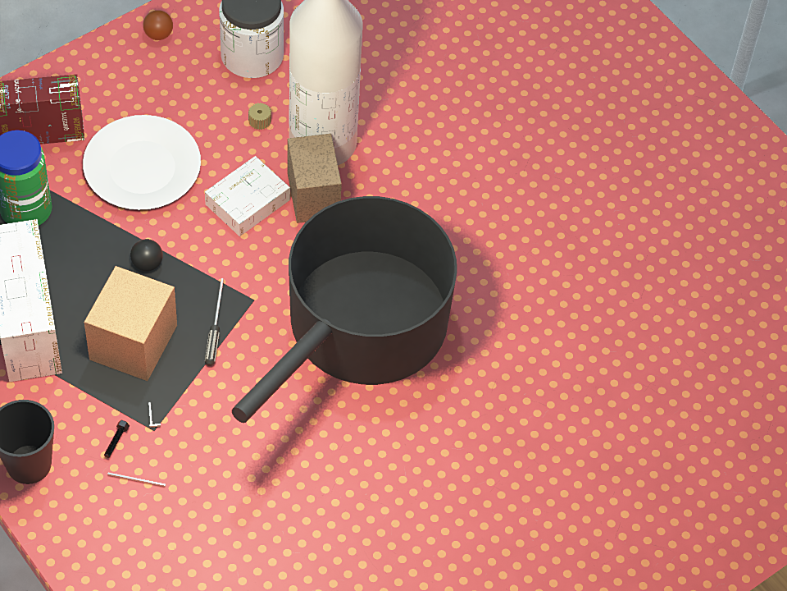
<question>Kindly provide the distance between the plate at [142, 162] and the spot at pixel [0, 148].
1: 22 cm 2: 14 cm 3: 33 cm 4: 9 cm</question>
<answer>1</answer>
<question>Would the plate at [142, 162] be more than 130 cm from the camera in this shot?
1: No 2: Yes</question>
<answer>2</answer>
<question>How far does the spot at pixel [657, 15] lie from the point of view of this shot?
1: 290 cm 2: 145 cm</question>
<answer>1</answer>
